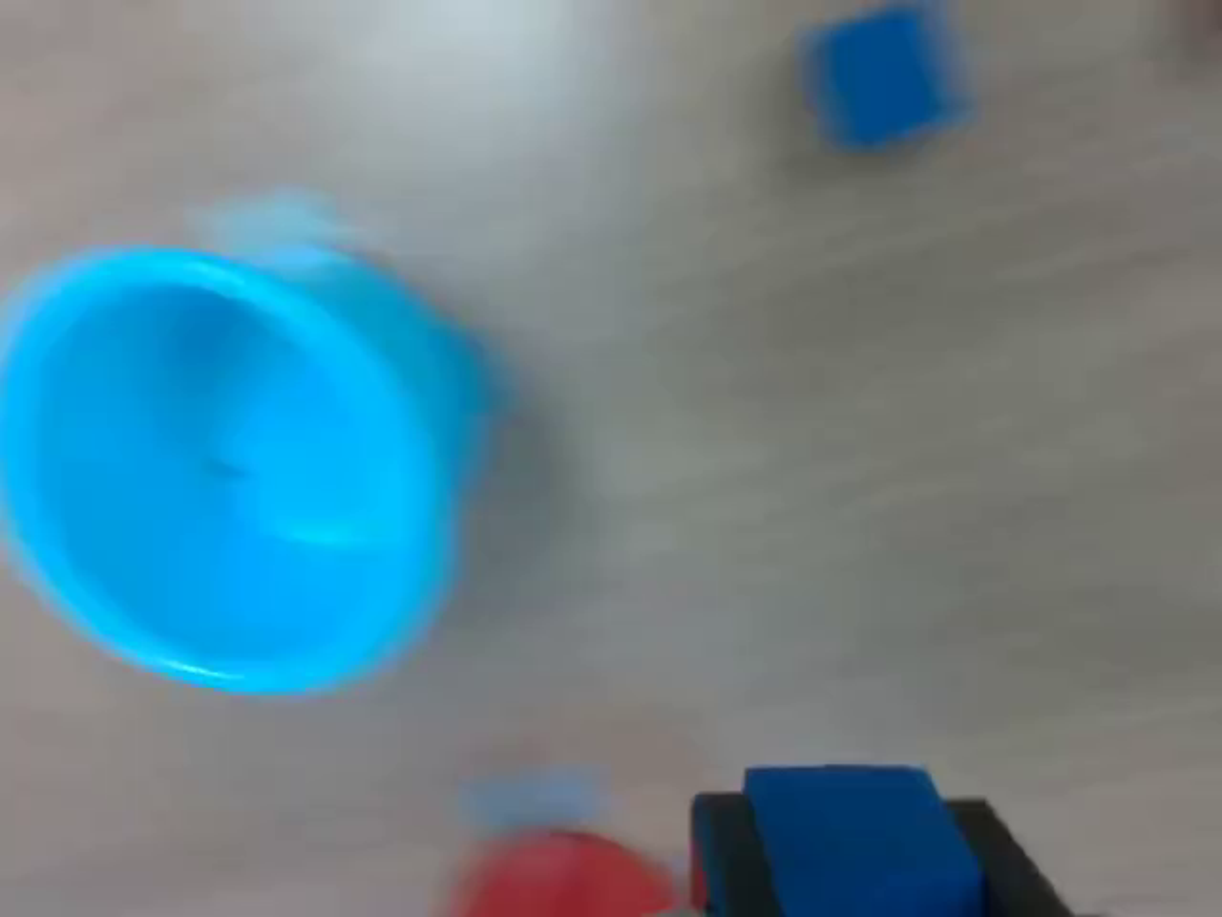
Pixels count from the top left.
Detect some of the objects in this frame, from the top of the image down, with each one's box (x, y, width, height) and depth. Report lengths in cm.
1. blue plastic cup: [0, 246, 489, 447]; 31.6 cm
2. red round object: [454, 831, 226, 86]; 33.9 cm

